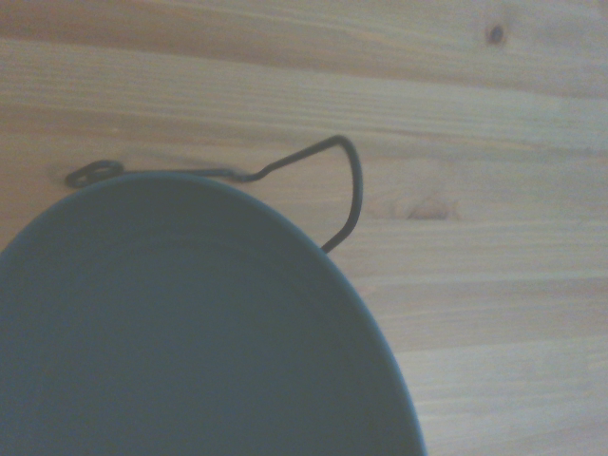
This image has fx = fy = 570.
**From the camera, how far is the point at [597, 364]? Roughly is fine.**
45 centimetres

**From the camera, how far is the point at [177, 162]? Roughly is fine.**
36 centimetres

**From the camera, how far is the point at [338, 191]? Roughly is fine.**
39 centimetres

**From the camera, how far is the point at [22, 104]? Roughly is fine.**
33 centimetres

**From the camera, how far is the point at [438, 37]? Roughly is fine.**
44 centimetres

**From the camera, how far is the point at [500, 18]? Roughly is fine.**
46 centimetres

